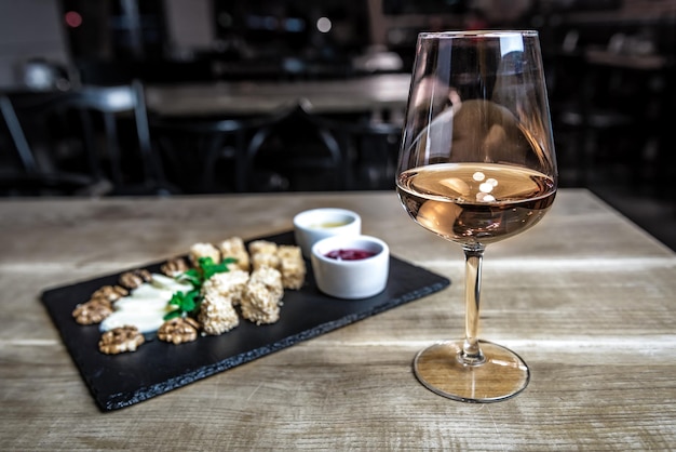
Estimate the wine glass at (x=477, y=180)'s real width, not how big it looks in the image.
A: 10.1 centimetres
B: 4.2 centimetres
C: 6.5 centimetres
A
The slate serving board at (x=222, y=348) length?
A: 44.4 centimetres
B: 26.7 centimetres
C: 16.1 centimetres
B
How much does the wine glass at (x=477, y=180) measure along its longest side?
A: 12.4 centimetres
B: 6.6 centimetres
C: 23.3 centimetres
C
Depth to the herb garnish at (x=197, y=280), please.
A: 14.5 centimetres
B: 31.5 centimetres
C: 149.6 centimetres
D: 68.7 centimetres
D
